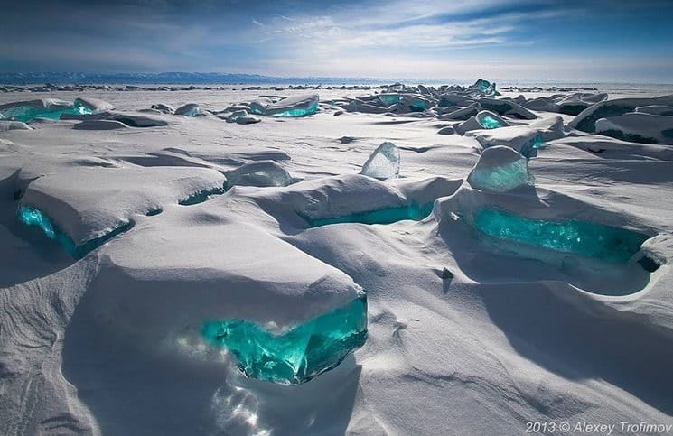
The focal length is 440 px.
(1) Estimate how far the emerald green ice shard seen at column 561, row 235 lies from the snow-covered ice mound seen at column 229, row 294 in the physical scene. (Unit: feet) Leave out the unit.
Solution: 5.5
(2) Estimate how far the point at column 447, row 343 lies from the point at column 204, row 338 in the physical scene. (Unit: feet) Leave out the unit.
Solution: 2.8
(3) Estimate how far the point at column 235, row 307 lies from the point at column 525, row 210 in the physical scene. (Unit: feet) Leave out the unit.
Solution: 5.3
